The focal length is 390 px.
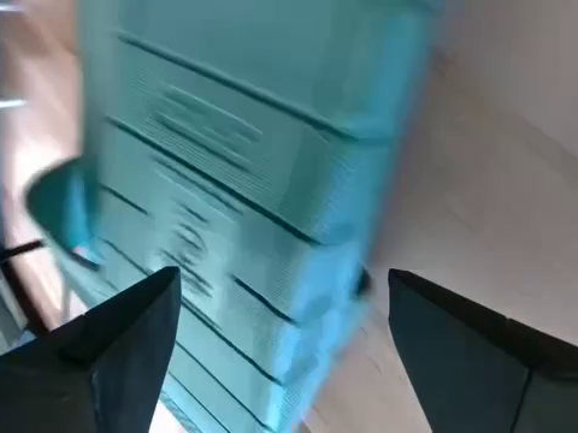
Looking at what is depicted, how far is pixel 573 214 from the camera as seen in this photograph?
109mm

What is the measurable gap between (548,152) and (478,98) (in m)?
0.023

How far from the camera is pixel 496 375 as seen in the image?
0.068 meters

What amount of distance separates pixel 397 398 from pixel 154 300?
128mm

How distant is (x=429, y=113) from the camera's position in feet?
0.410

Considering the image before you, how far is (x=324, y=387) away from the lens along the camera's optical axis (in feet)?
0.635

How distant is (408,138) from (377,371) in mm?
99

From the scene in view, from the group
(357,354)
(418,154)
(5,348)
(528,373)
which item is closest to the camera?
(528,373)

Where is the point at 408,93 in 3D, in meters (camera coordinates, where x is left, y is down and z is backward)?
(-0.037, -0.038, -0.124)

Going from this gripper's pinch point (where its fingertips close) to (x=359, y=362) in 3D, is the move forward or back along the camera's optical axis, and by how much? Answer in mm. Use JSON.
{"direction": "forward", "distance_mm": 64}

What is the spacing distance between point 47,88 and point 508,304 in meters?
0.347

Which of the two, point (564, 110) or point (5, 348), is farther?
point (5, 348)

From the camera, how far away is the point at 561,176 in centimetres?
10.9

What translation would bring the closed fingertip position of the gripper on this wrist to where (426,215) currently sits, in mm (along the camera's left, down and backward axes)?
(-45, -20, -25)

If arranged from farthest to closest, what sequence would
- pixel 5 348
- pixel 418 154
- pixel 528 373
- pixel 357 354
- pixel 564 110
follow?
pixel 5 348, pixel 357 354, pixel 418 154, pixel 564 110, pixel 528 373

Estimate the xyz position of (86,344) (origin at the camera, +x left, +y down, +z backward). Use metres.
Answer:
(0.032, 0.021, -0.059)

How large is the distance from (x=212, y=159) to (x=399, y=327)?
0.076 meters

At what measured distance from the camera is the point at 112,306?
7.5cm

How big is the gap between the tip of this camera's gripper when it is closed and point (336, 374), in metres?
0.095

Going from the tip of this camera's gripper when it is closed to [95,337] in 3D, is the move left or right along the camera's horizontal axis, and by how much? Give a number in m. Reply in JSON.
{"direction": "left", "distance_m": 0.033}

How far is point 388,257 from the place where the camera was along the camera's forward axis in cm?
14.9

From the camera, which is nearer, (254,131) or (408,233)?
(254,131)

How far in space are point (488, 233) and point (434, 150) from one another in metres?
0.030

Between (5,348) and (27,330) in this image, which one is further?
(5,348)

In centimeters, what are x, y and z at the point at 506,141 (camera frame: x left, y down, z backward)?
(-6.1, -2.1, -11.4)

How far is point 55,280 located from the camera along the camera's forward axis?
17.76 inches

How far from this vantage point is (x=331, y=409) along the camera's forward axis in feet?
0.640
